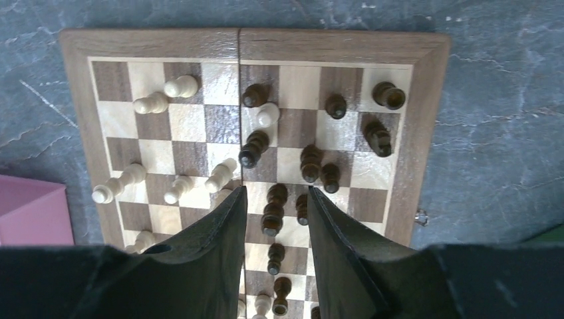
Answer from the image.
What is the vector from the point where the gripper's fingertips close together to the small dark pawn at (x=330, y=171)? Camera axes: x right, y down, z forward. Unit: centimetres.
4.0, -0.9, 7.0
